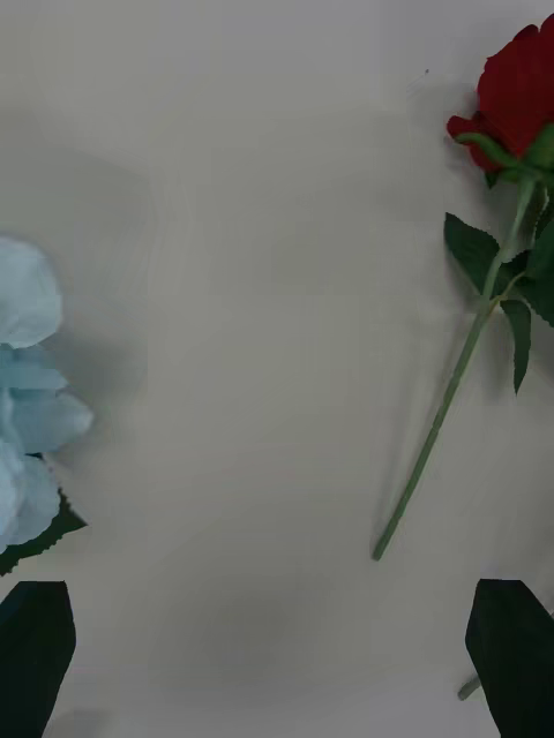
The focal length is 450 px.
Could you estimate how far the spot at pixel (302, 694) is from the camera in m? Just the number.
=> 0.299
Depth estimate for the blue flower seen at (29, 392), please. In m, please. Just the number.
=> 0.171
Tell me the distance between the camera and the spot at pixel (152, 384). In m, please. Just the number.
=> 0.245
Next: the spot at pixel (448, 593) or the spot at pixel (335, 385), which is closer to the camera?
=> spot at pixel (335, 385)
